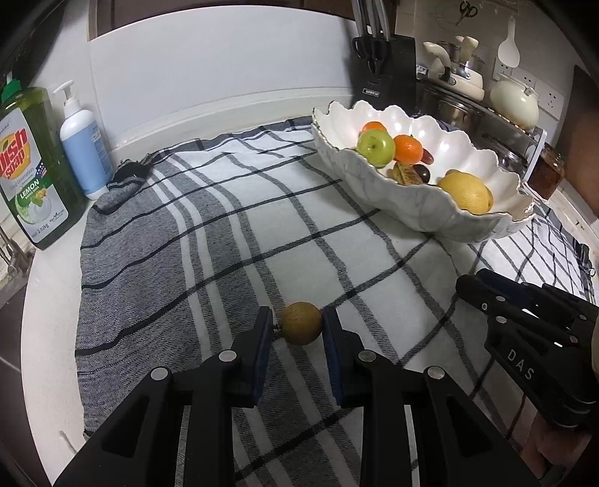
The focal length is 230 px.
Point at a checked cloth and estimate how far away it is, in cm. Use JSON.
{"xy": [200, 234], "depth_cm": 19.1}
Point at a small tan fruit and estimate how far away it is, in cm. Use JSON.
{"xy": [302, 318], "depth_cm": 10.9}
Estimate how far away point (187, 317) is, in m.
0.140
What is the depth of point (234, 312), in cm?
14.6
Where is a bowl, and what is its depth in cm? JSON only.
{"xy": [423, 206], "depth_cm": 14.3}
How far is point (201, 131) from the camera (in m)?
0.324
